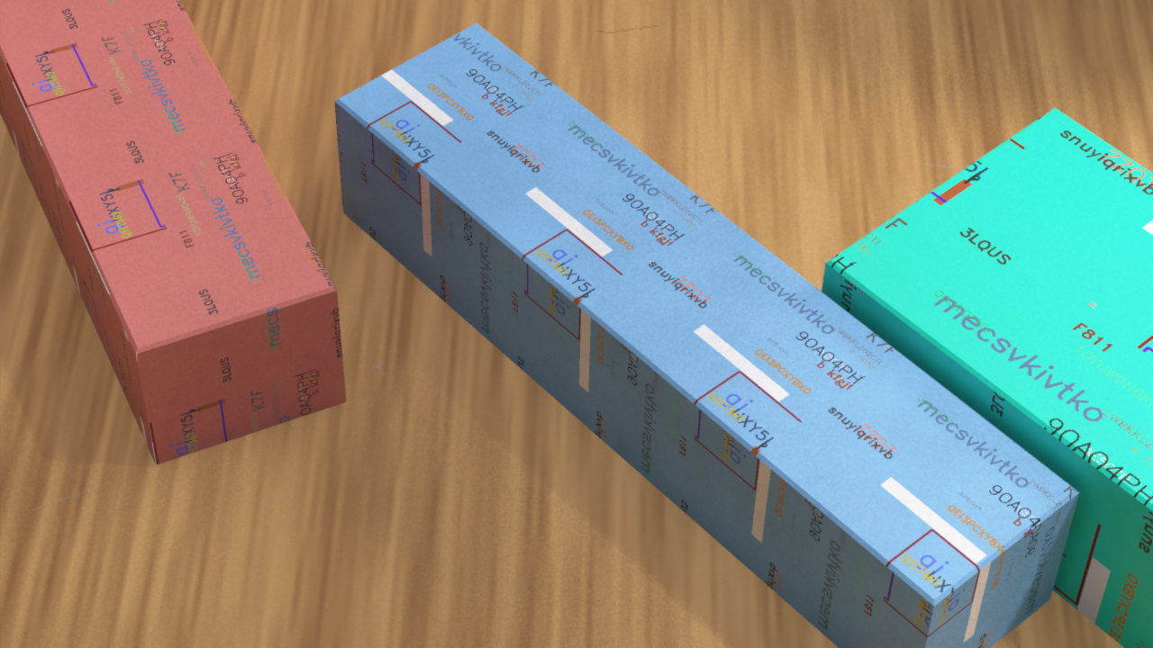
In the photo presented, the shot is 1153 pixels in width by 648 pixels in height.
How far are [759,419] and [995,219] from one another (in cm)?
7.9

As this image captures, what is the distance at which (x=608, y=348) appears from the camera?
535mm

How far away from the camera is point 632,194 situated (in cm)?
56.0

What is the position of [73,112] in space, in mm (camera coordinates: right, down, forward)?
(-121, -51, 575)

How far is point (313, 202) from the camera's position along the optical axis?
2.010 feet

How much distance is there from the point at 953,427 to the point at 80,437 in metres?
0.20

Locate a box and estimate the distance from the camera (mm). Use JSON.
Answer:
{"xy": [702, 355], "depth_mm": 526}

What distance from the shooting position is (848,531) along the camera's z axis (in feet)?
1.62

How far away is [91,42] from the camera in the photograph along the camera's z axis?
23.31 inches

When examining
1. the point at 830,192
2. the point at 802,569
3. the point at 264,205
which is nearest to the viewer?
the point at 802,569

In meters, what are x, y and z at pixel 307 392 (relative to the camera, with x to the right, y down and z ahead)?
(-0.063, 0.016, 0.558)

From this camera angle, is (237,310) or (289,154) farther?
(289,154)

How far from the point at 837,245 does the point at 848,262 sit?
70 mm

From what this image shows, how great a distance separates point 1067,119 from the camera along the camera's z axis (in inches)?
22.42

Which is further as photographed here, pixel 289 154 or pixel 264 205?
pixel 289 154

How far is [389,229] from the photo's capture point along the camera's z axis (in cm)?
59.3

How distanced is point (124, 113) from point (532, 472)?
131 millimetres

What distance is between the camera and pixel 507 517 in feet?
1.79
